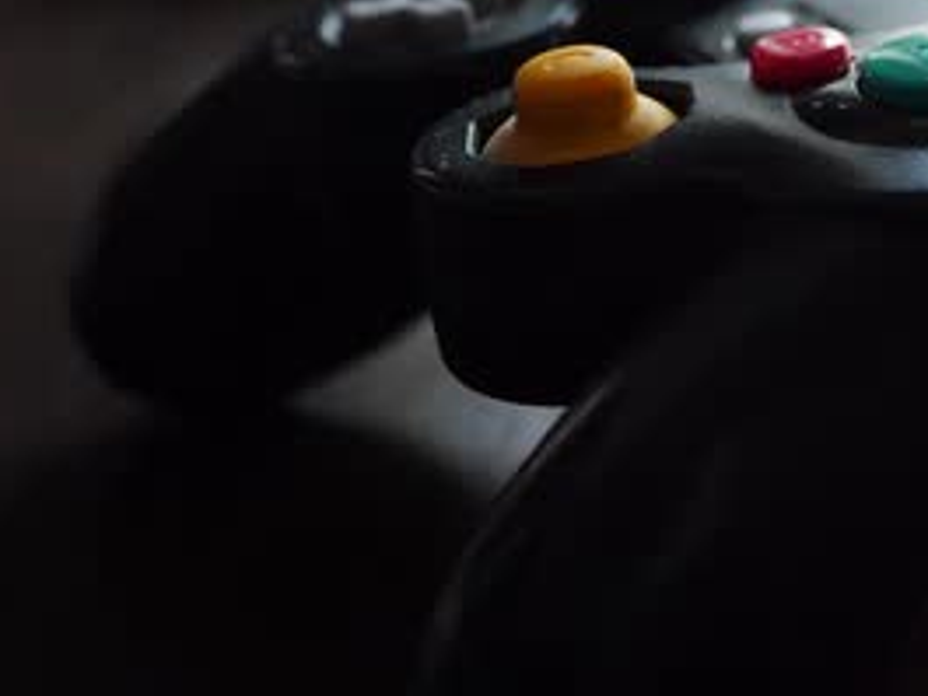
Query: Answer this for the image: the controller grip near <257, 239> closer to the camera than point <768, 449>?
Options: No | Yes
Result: No
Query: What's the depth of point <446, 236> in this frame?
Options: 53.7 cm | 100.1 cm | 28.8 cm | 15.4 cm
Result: 28.8 cm
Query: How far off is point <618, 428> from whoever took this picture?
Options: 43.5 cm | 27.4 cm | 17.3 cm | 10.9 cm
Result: 27.4 cm
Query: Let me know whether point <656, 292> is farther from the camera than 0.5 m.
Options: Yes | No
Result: No
